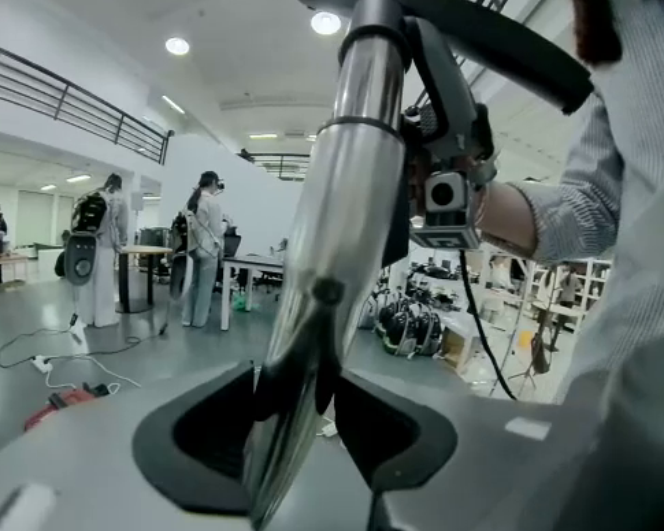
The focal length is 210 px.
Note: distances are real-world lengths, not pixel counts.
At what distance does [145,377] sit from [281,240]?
3.363m

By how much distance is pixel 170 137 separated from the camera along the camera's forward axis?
12.461ft

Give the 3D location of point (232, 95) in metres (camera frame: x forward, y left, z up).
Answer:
(5.121, 3.043, 5.714)

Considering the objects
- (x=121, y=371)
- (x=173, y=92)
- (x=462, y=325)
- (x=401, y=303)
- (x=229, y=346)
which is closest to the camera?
(x=121, y=371)

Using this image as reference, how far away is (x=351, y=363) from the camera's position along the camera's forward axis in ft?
5.585

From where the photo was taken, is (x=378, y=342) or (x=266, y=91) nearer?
(x=378, y=342)

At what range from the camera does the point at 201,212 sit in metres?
1.636

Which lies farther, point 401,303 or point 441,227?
point 401,303

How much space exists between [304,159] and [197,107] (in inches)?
158.01

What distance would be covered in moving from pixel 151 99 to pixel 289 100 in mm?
4281

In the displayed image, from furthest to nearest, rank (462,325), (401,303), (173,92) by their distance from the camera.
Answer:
(173,92), (401,303), (462,325)

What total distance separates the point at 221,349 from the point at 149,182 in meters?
4.962

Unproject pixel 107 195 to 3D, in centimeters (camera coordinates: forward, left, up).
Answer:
(110.1, 191.6, 63.9)

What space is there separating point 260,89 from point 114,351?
7.478 metres

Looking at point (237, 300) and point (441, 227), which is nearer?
point (441, 227)

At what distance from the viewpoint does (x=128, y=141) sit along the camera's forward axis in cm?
274.9

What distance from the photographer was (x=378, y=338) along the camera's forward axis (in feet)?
7.637

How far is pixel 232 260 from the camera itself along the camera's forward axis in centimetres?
179.3

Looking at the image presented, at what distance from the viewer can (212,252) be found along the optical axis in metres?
1.724

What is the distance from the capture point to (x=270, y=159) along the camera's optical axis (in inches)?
229.15

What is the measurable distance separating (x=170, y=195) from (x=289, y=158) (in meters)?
3.607

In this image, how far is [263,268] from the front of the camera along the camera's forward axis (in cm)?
178.7

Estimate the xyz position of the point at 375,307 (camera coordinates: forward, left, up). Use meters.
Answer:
(2.567, -0.550, -0.515)
